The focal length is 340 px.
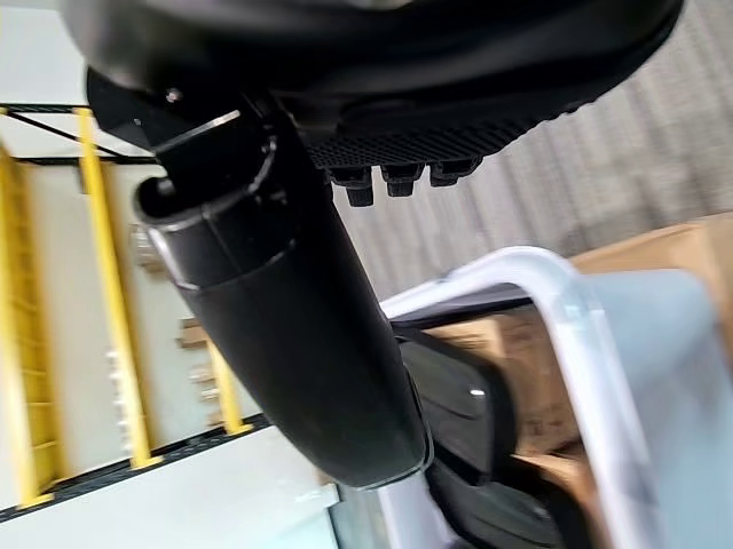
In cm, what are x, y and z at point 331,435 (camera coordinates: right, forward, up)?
(-0.7, 7.7, -3.3)

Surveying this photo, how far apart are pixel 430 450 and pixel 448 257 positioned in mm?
945

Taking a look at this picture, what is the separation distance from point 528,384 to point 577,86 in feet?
1.105

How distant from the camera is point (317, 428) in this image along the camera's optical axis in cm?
7.6

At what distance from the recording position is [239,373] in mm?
69

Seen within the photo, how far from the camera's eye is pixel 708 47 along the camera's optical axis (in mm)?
463

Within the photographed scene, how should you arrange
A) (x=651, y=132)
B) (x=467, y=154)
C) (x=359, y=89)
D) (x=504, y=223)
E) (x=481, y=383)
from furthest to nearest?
(x=504, y=223), (x=651, y=132), (x=481, y=383), (x=467, y=154), (x=359, y=89)

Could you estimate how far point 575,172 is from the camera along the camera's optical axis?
0.657m

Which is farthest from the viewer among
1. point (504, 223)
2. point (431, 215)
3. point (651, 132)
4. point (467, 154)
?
point (431, 215)

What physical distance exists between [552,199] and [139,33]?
31.52 inches

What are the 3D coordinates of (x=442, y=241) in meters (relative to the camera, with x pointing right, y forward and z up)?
(0.243, 1.013, 0.137)

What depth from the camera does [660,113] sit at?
529 mm

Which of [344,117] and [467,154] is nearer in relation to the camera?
[344,117]

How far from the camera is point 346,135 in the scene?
7.0 centimetres

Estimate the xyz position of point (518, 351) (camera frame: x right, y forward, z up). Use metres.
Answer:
(0.158, 0.342, -0.064)

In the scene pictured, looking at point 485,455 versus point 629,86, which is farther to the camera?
point 629,86

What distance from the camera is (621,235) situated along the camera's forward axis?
609 millimetres

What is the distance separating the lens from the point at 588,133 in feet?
2.051

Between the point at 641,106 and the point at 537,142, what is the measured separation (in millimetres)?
185

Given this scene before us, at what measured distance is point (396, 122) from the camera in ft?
0.214

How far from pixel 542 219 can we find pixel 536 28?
2.575 ft

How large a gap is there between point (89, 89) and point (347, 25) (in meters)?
0.040

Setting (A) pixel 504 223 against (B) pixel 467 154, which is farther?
(A) pixel 504 223
